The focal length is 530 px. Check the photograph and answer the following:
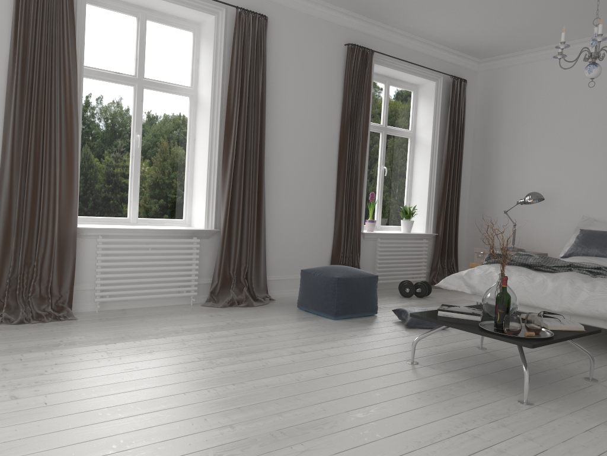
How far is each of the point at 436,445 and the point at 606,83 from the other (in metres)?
5.30

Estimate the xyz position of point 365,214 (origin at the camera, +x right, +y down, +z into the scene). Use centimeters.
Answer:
(77, -17, 656)

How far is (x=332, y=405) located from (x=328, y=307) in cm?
191

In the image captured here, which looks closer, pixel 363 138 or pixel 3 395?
pixel 3 395

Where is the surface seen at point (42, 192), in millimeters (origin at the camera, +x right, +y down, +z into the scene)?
(-1899, -261, 3832)

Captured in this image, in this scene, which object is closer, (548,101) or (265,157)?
(265,157)

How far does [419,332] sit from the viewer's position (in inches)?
164

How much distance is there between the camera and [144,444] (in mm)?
2025

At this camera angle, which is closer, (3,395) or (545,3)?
(3,395)

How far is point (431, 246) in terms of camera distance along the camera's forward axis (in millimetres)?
6838

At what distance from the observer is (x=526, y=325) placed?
2942mm

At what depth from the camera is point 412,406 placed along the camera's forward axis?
2.58 m

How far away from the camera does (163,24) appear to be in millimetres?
4795

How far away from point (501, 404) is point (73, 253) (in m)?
3.14

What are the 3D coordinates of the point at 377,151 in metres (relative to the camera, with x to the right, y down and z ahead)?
(0.94, -0.96, 6.61)

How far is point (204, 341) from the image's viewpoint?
354 centimetres

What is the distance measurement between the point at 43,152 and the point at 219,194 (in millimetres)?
1544

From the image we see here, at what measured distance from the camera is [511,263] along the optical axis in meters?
4.68

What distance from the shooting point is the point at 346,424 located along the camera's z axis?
232 centimetres

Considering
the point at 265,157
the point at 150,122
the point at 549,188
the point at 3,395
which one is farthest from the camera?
the point at 549,188

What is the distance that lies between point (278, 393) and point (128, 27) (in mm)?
3550

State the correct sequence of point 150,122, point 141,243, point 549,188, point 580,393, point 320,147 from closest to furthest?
1. point 580,393
2. point 141,243
3. point 150,122
4. point 320,147
5. point 549,188

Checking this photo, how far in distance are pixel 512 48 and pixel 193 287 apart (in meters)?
4.86
